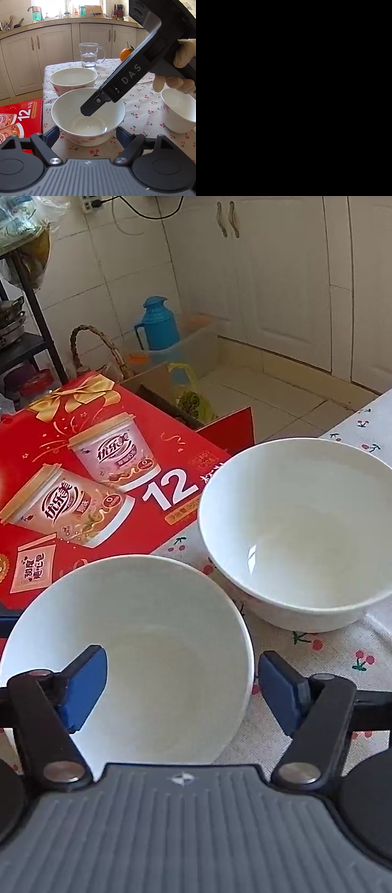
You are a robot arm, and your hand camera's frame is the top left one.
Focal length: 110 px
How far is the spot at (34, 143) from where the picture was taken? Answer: 7.5 centimetres
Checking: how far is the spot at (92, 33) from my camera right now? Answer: 105.7 centimetres
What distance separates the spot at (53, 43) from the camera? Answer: 96.1 centimetres
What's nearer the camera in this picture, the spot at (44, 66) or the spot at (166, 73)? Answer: the spot at (166, 73)
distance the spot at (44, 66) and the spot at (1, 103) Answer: 73.7 centimetres
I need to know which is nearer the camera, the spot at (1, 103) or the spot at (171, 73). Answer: the spot at (171, 73)
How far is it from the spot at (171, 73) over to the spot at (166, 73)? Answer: 0.6 centimetres
